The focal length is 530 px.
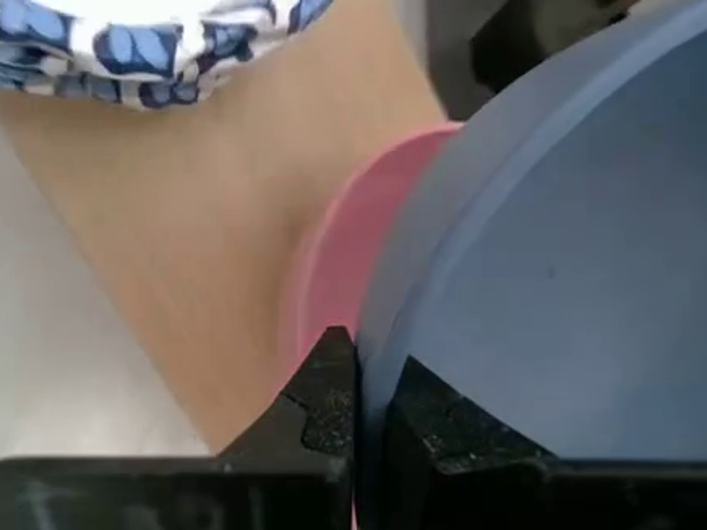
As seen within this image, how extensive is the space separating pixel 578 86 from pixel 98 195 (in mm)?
185

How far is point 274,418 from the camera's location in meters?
0.07

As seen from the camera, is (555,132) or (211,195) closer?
(555,132)

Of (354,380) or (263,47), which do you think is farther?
(263,47)

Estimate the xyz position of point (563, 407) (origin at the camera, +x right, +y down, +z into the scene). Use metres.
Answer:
(0.056, 0.038, 0.146)

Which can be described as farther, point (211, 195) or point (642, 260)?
point (211, 195)

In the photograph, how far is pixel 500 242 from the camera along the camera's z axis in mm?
115

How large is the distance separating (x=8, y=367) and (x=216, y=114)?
0.21m

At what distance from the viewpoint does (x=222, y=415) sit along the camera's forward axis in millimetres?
223

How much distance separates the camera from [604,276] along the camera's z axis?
137 mm

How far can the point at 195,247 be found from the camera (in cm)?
22.4

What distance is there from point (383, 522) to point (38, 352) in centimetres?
31.4

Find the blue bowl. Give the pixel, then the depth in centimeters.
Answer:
(625,243), 13.3 centimeters

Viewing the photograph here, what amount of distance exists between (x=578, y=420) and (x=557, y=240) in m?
0.06

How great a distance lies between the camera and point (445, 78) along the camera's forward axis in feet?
1.59

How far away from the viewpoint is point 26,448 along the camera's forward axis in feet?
1.00

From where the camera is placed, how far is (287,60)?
0.27 m

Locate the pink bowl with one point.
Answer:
[333, 276]

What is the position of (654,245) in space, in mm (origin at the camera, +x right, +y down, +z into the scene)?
(74, -5, 136)
